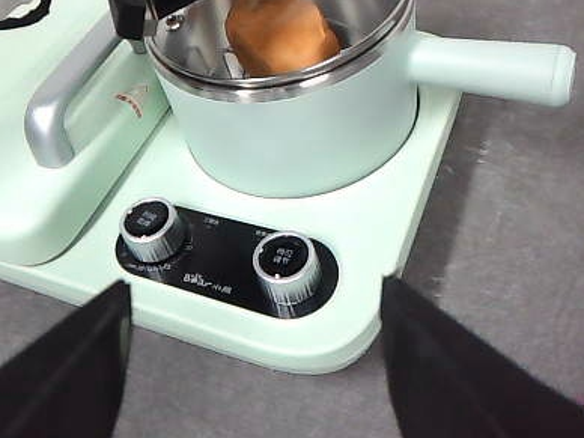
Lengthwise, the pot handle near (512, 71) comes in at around 0.081 meters.
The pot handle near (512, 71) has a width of 0.028 meters.
